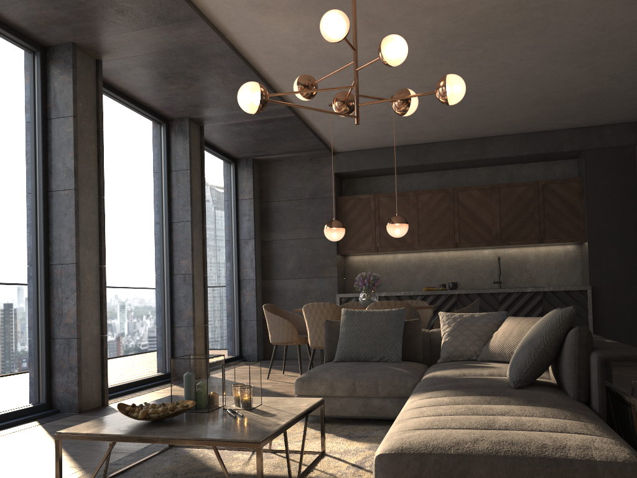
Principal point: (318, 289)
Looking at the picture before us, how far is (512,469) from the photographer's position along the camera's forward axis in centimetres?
171

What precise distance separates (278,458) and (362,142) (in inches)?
224

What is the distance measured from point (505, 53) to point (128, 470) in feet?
15.2

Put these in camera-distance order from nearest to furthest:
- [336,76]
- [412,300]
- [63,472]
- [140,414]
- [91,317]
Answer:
[140,414] → [63,472] → [91,317] → [336,76] → [412,300]

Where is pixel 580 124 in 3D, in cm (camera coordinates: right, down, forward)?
(342, -214, 716)

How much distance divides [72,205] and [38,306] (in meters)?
0.86

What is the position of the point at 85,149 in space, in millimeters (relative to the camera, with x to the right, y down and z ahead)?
(-1962, -1176, 4626)

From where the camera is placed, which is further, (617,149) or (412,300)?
(617,149)

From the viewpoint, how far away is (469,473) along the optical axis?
5.71ft

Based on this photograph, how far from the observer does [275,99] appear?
584 cm

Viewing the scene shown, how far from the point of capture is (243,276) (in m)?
8.16

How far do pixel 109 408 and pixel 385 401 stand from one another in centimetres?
242

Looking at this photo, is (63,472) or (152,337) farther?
(152,337)

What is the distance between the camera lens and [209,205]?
7.41 metres

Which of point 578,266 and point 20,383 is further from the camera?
point 578,266

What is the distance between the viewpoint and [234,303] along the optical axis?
8092 millimetres

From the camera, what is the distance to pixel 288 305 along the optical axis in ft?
27.3

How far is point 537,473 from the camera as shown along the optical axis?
1.69 m

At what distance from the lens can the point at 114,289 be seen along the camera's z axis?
537 cm

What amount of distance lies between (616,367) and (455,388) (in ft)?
14.4

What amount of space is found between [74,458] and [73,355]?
1527 millimetres

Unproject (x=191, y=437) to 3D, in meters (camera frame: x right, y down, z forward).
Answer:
(-0.50, 0.58, 2.15)

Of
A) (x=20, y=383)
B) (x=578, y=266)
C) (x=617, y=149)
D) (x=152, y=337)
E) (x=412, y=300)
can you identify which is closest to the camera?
(x=20, y=383)
